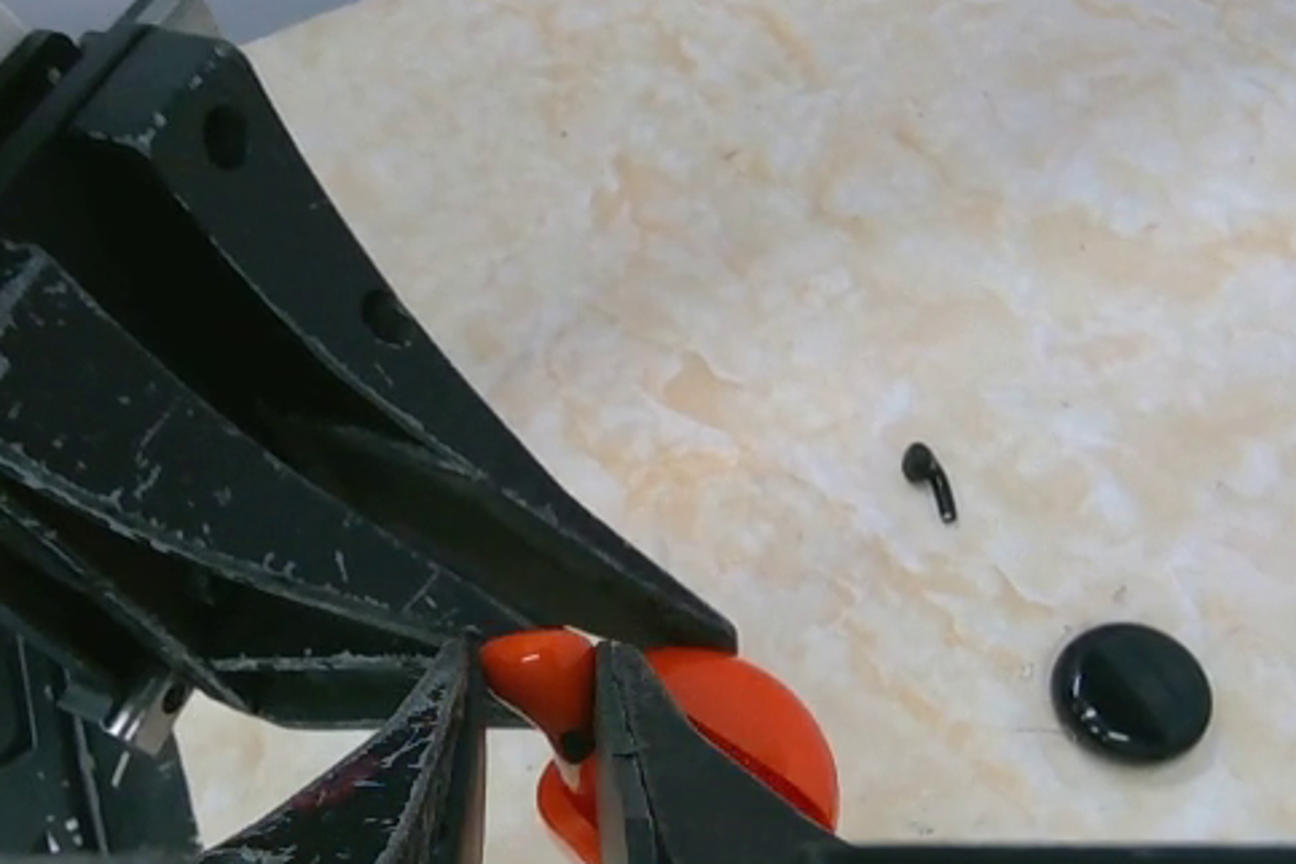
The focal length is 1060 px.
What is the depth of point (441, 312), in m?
0.473
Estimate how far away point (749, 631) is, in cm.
38.7
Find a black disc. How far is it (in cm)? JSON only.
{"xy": [1130, 690], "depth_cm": 34.2}
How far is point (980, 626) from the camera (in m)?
0.378
